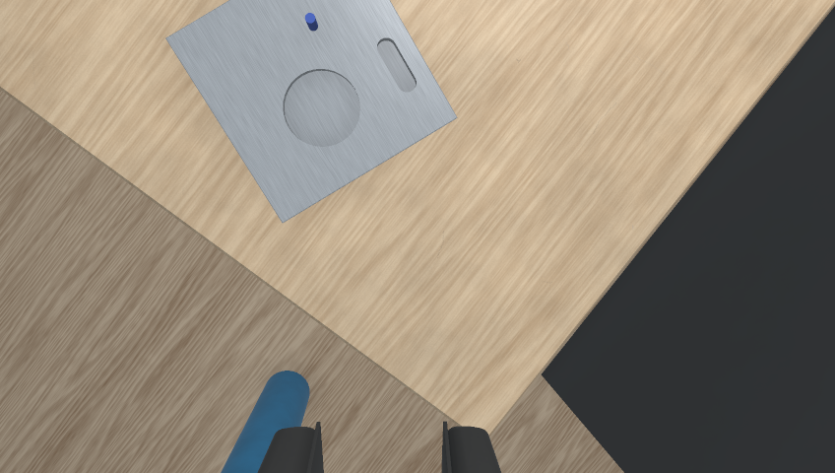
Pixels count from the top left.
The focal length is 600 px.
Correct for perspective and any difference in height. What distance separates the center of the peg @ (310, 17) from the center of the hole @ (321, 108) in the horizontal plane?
1.9 inches
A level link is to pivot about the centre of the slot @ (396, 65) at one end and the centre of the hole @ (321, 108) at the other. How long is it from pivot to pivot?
2.1 inches
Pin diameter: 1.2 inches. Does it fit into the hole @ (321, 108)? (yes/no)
Yes
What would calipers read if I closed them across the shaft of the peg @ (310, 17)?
0.2 inches
